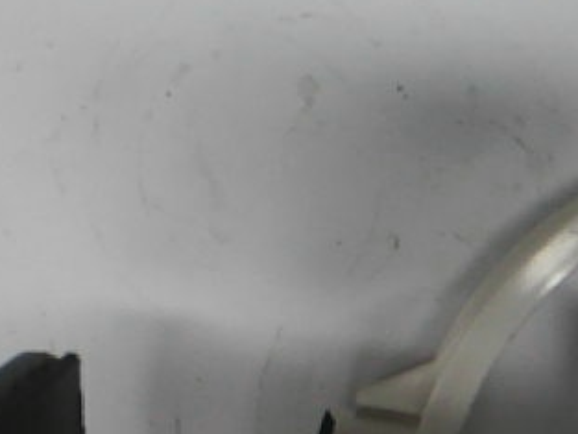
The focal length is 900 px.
The surface at (24,283) sits 15.8 centimetres from the camera.
The depth at the surface at (386,180) is 14.9 centimetres.
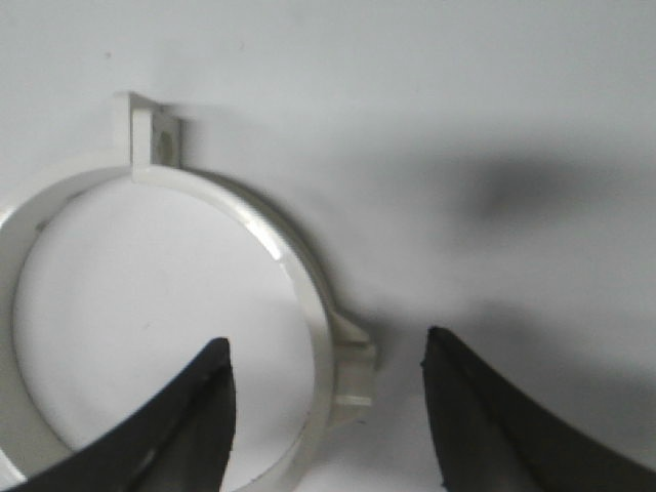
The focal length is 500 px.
The surface at (121,412) sits 17.5 centimetres from the camera.
The depth at the surface at (640,425) is 15.2 centimetres.
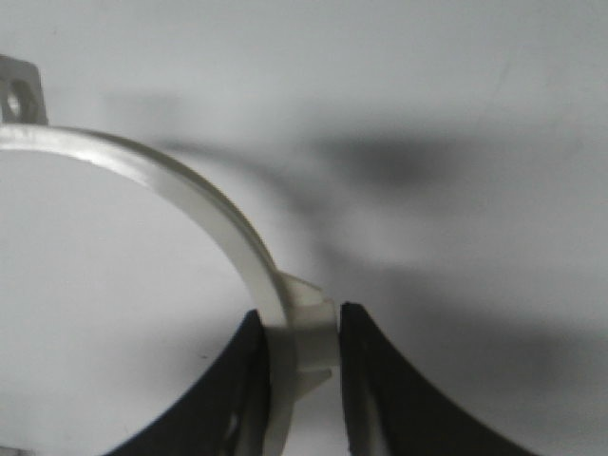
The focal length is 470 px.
The surface at (106,80) sits 17.2 centimetres from the camera.
The depth at the surface at (542,89) is 16.5 centimetres.
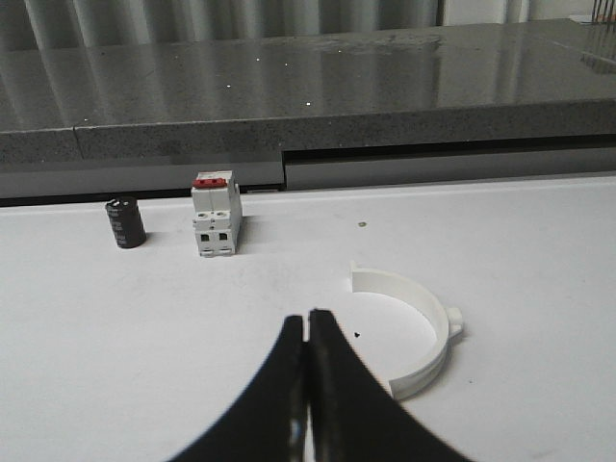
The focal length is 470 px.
The surface at (528,393) sits 30.8 centimetres from the camera.
The depth at the surface at (598,295) is 38.8 centimetres.
